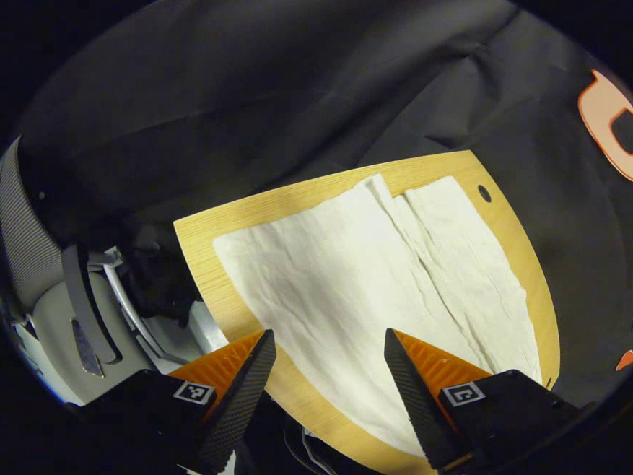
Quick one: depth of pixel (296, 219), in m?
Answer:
0.278 m
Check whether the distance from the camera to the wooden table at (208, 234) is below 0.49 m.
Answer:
yes
